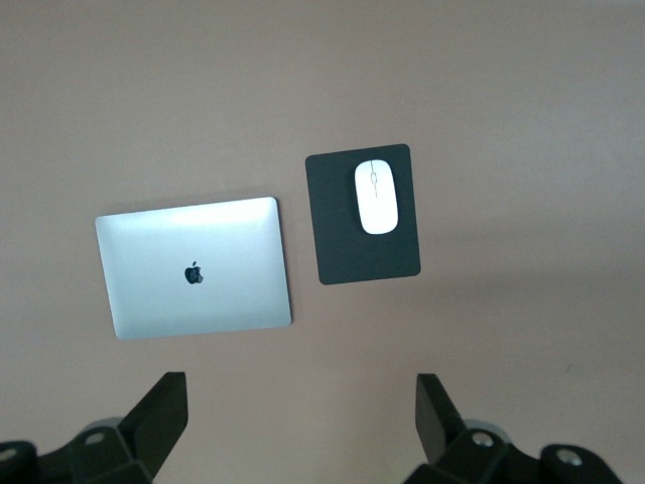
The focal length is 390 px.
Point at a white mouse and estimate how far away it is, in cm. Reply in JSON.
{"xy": [373, 175], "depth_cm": 59.2}
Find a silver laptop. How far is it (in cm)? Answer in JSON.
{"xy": [196, 269], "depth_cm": 63.9}
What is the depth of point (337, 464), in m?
0.681
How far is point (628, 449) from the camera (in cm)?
65.0
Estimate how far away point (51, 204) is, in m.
0.647
